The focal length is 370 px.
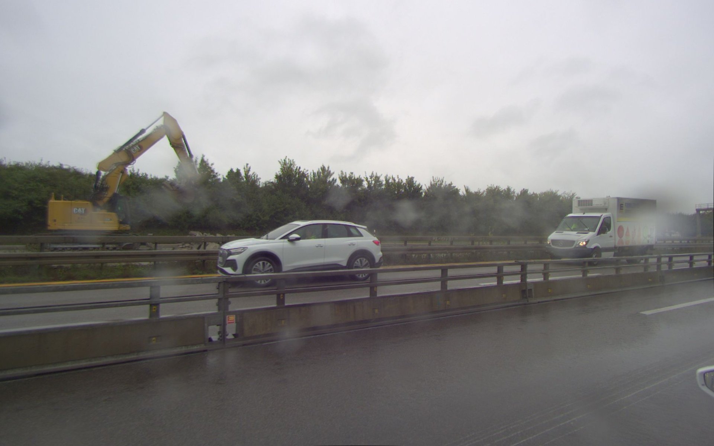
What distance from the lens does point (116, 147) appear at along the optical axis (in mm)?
21620

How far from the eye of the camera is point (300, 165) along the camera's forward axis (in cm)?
4231

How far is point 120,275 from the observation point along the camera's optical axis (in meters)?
10.1

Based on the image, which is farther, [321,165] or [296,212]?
[321,165]

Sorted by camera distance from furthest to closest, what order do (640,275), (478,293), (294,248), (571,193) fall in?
1. (571,193)
2. (640,275)
3. (294,248)
4. (478,293)

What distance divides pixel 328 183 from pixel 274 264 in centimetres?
3463

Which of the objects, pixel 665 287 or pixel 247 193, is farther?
pixel 247 193

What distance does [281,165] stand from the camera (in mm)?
40786

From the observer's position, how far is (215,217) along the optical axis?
1383 inches

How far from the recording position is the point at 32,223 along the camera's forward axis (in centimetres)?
2858

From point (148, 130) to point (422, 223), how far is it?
34.0 m

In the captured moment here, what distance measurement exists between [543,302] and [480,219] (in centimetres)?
4765

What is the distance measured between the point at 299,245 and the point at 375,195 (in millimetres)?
36614

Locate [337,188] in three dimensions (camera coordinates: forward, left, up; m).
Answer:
(43.68, 2.70, 4.19)

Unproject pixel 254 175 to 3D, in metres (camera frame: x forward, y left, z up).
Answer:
(39.26, 11.27, 5.11)

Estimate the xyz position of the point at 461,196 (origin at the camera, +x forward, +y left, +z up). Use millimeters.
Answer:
(51690, -14394, 3985)

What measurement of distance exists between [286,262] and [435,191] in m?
43.2

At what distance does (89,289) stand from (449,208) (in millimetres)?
48088

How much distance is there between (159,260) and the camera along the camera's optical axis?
37.1ft

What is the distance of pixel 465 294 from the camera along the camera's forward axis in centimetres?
681

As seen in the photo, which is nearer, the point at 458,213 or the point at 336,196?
the point at 336,196

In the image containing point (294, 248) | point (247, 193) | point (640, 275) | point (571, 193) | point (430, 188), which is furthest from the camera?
point (571, 193)

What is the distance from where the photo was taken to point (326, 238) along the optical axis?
380 inches
